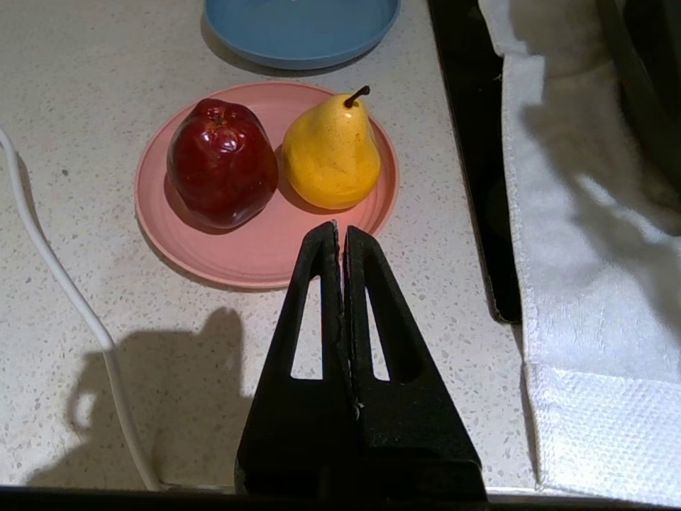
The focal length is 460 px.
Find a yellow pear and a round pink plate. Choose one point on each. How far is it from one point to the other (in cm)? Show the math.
Yellow pear: at (332, 152), depth ≈ 31.4 cm
Round pink plate: at (260, 249), depth ≈ 33.4 cm
Difference across the image ≈ 8.2 cm
Depth difference = 33.4 - 31.4 = 2.0 cm
Total distance = √(difference across the image² + depth difference²) = √(8.2² + 2.0²) = 8.4 cm
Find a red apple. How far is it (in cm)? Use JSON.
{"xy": [220, 162], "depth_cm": 28.2}
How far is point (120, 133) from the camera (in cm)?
40.0
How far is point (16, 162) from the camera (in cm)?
38.7
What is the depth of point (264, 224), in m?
0.343
